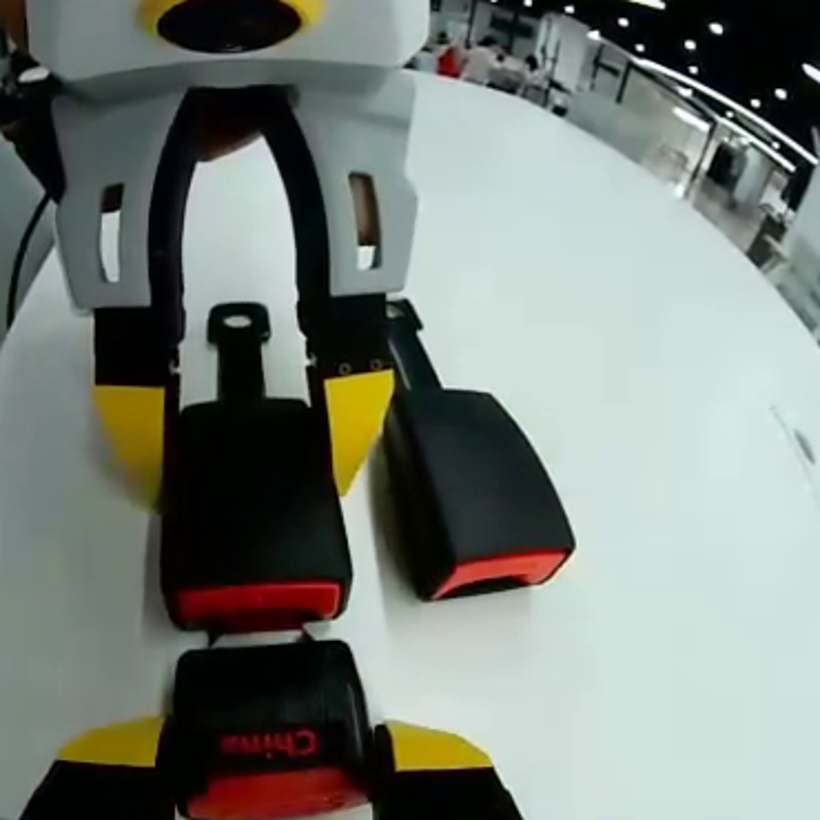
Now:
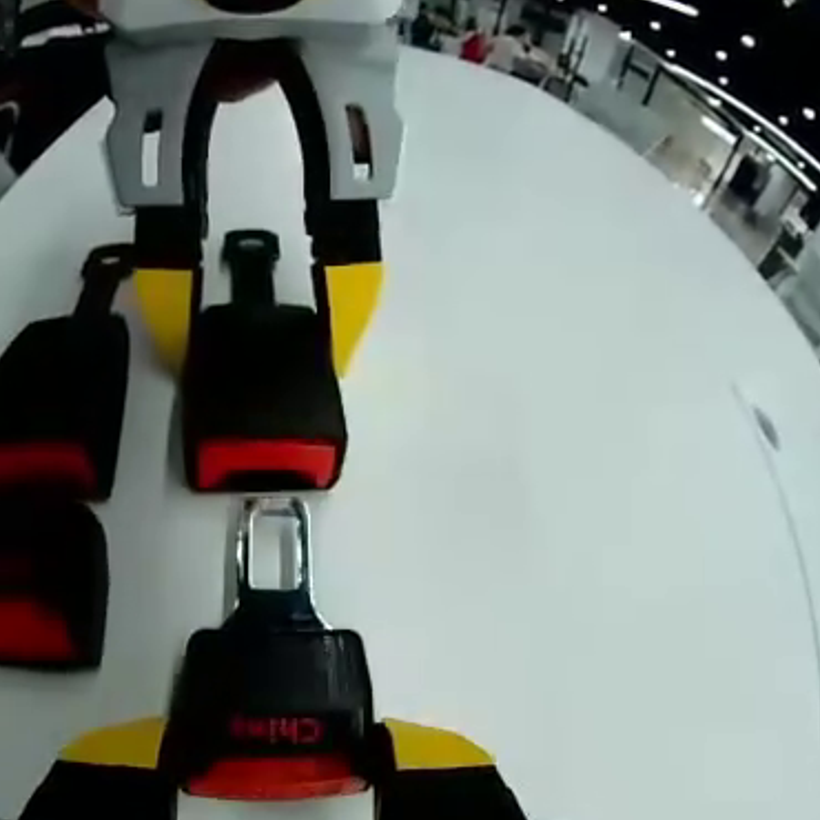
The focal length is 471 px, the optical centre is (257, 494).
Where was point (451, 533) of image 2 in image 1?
[617, 602]
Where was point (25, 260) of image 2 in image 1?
hidden
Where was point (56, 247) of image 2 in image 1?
hidden
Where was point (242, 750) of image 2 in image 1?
moved
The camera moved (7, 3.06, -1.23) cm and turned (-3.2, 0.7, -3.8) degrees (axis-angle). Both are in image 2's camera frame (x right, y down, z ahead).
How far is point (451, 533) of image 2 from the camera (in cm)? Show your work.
In image 1: (617, 602)
Lens distortion: too large to triangulate
Estimated depth ≈ 16.3 cm
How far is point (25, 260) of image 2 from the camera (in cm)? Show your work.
In image 1: hidden, so can't triangulate
Estimated depth ≈ 22.9 cm
